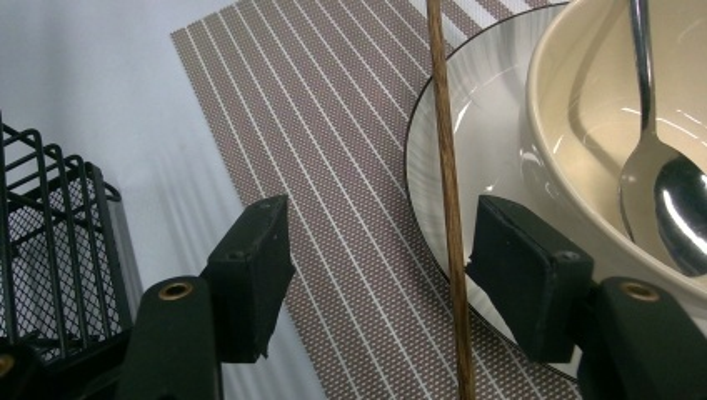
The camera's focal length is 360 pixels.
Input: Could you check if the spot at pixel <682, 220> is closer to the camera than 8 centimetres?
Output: Nope
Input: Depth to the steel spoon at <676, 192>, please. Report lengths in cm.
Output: Its depth is about 13.1 centimetres.
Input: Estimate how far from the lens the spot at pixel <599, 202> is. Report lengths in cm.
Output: Somewhere near 15.2 centimetres.
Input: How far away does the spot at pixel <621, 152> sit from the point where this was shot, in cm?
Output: Depth: 15.7 centimetres.
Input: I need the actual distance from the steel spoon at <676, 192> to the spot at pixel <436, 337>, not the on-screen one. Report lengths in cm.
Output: roughly 10.5 centimetres
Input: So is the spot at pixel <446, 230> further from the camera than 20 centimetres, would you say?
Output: Nope
